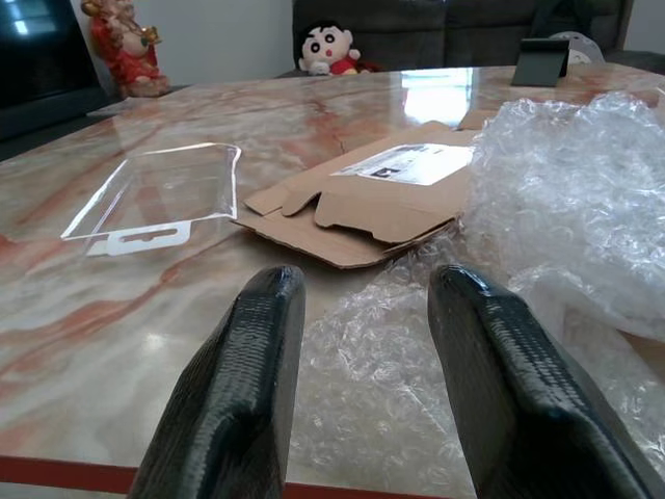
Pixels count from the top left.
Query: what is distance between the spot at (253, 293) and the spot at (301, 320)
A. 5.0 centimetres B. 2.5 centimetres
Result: B. 2.5 centimetres
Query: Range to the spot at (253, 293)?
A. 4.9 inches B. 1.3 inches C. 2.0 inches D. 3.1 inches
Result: D. 3.1 inches
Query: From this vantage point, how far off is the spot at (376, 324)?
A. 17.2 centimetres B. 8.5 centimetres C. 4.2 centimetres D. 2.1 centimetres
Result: A. 17.2 centimetres
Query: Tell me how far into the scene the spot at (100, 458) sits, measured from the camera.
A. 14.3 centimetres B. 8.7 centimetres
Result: A. 14.3 centimetres
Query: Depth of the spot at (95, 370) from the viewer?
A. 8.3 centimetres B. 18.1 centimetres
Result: B. 18.1 centimetres
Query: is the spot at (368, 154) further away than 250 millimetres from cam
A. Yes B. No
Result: A. Yes
